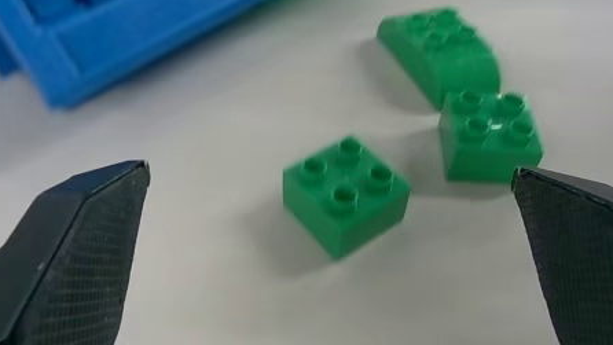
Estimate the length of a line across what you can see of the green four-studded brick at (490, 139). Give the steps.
Real size: about 3.5 cm
Edge pixels: (488, 182), (493, 96)
Size in the image = sqrt((493 - 488)^2 + (182 - 96)^2) = 86 px
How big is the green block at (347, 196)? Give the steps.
Real size: about 3.7 cm
Edge pixels: (310, 156), (381, 232)
Size in the image = sqrt((381 - 310)^2 + (232 - 156)^2) = 104 px
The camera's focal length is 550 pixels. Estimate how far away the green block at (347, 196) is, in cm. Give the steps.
Distance from the camera = focal length * real size / size in the image = 550 * 3.7 / 104 = 19.6 cm
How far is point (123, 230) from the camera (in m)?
0.089
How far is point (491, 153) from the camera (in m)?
0.200
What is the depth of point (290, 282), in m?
0.182
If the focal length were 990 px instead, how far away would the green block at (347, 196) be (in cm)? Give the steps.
Distance from the camera = focal length * real size / size in the image = 990 * 3.7 / 104 = 35.2 cm
